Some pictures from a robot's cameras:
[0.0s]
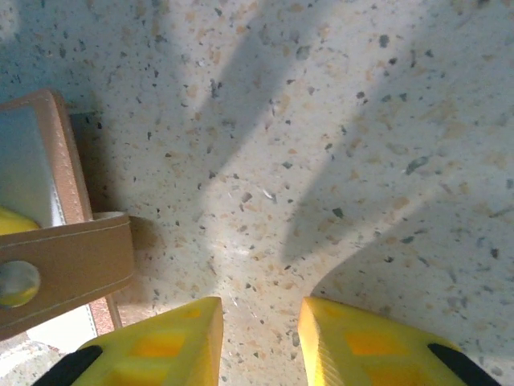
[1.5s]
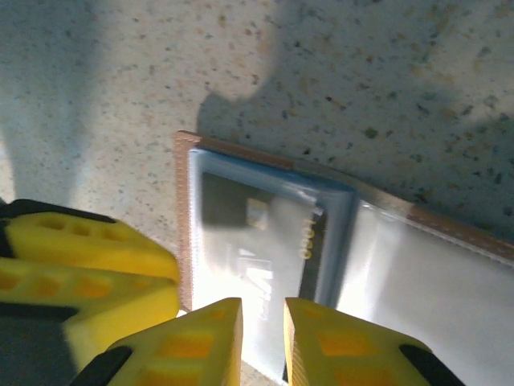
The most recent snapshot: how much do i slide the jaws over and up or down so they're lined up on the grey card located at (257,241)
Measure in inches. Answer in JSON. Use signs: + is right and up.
{"right_in": -0.1, "up_in": 0.2}
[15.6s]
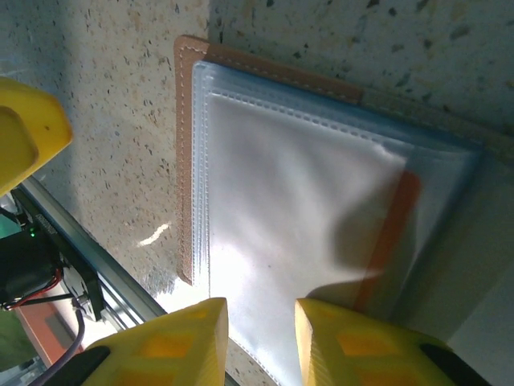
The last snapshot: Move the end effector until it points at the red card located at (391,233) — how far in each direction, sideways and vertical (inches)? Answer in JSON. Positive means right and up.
{"right_in": 1.1, "up_in": 1.4}
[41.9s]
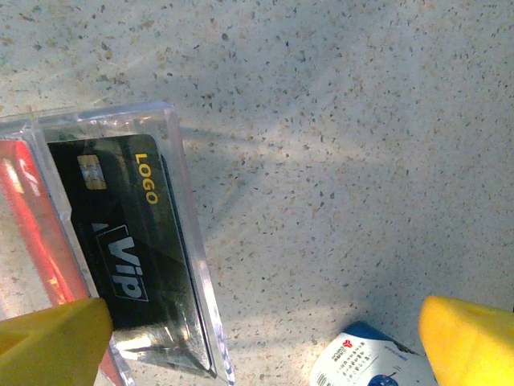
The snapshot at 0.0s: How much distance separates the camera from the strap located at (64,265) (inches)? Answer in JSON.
{"value_in": 3.4}
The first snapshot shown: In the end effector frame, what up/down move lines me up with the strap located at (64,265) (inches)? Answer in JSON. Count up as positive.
{"up_in": 0.7}
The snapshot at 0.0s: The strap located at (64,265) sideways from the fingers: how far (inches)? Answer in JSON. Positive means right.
{"right_in": -2.1}
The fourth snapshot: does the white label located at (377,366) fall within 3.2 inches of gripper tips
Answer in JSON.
{"value": false}
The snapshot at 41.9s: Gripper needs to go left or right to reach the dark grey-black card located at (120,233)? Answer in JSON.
{"value": "left"}
